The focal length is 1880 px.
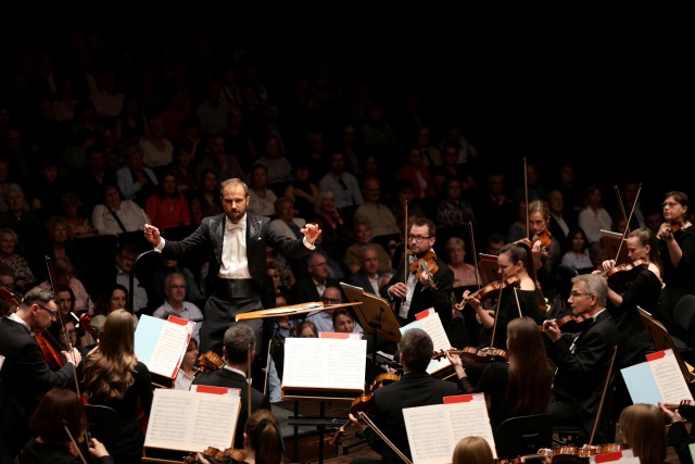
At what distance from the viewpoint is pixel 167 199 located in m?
16.4

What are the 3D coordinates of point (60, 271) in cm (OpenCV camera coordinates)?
(-220, 30, 1445)

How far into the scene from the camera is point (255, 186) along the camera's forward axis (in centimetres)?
1741

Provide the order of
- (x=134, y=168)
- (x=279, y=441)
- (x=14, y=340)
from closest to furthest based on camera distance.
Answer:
(x=279, y=441) → (x=14, y=340) → (x=134, y=168)

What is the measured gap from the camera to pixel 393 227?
18.3m

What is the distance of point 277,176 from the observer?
18563 millimetres

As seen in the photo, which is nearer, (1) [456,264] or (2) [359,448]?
(2) [359,448]

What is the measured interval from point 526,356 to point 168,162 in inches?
345

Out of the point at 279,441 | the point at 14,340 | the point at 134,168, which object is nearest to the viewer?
the point at 279,441

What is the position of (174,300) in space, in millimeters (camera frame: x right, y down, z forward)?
(-1344, 531, 14620)

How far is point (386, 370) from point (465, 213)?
5.53m

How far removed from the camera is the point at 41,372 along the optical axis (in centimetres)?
1006

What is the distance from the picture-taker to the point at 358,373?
10349 mm

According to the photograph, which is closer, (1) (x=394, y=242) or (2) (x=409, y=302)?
(2) (x=409, y=302)

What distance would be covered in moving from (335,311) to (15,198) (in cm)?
279

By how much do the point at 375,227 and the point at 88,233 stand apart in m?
3.33

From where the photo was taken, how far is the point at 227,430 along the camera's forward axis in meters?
8.89

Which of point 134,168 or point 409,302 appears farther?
point 134,168

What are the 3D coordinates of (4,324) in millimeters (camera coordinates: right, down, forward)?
(-1843, 496, 10136)

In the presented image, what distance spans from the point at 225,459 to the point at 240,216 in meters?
3.83

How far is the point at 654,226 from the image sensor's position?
19.4m

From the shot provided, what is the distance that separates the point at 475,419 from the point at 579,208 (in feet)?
37.5

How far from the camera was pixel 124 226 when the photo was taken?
632 inches
